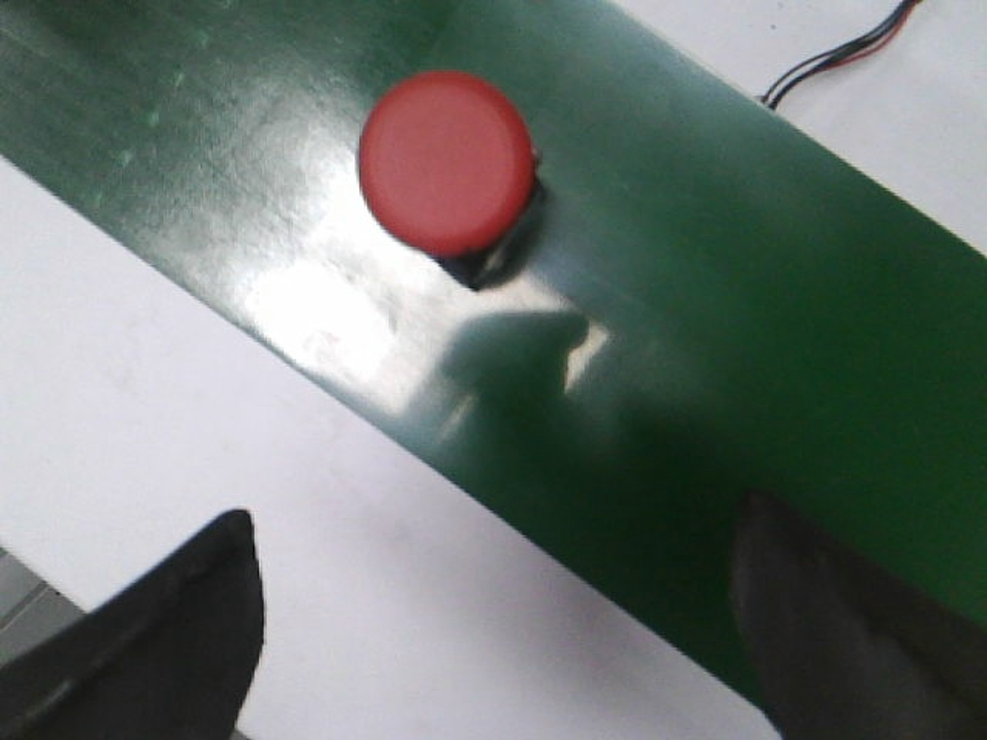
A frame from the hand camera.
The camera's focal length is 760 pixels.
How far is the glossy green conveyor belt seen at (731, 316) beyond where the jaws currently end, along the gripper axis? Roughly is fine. About 121 millimeters.
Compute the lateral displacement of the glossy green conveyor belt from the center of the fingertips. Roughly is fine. Estimate: 69 millimeters to the right.
